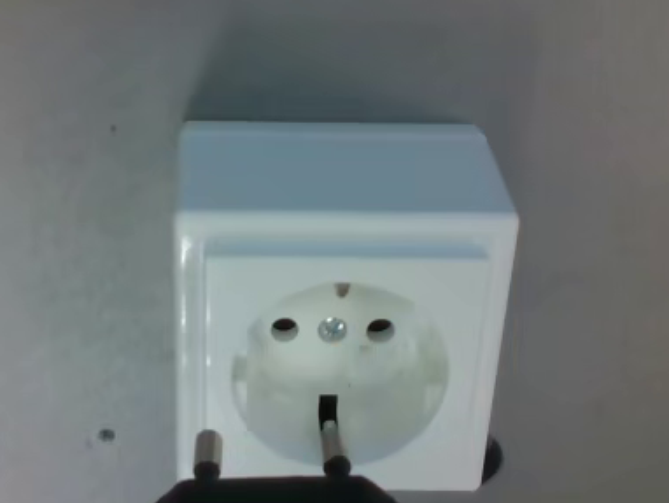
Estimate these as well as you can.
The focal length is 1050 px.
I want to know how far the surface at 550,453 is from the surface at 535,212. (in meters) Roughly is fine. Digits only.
0.07
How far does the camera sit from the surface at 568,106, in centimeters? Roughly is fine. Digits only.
23
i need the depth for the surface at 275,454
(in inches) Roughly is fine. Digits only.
8
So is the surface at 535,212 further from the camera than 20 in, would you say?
Nope.
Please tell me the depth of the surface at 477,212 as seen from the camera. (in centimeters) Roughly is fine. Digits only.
20
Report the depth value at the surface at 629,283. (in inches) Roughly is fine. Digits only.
10
